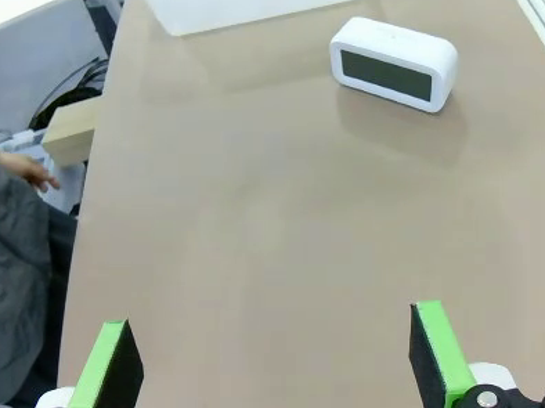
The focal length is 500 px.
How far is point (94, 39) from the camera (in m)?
2.391
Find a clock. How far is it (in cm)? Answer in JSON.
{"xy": [404, 65], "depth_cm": 50.3}
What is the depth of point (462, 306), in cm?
41.8
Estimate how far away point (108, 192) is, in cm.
58.1
